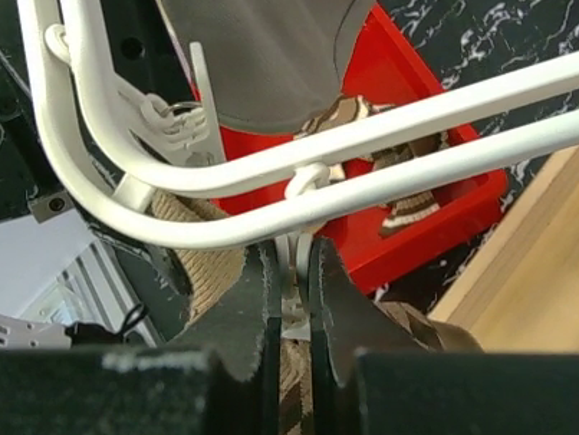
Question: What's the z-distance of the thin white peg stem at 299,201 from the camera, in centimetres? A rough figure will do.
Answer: ~12 cm.

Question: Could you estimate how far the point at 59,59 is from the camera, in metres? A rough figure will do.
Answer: ~0.14 m.

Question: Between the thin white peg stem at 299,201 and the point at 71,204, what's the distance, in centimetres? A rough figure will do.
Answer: ~14 cm.

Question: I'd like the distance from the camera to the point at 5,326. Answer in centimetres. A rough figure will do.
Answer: ~51 cm.

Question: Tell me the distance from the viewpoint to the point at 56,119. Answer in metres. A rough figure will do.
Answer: ~0.14 m.

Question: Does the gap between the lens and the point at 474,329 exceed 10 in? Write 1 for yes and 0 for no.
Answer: 1

